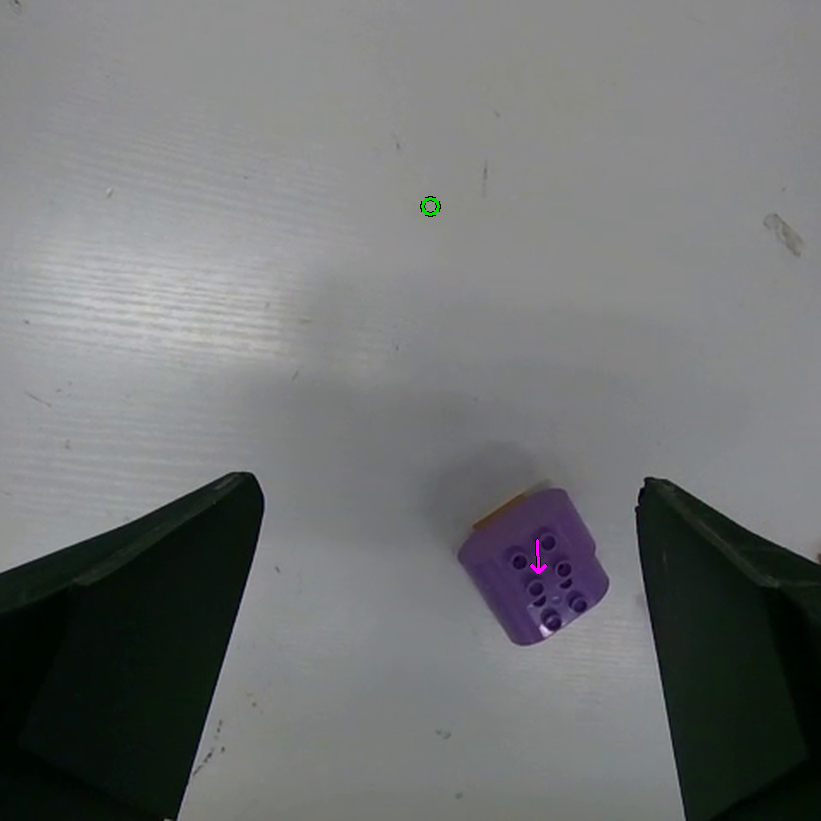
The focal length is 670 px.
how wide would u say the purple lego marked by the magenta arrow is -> About 5.9cm
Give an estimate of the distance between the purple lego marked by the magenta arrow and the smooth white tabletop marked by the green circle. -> About 18.3cm
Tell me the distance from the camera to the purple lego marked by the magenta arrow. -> About 31.5cm
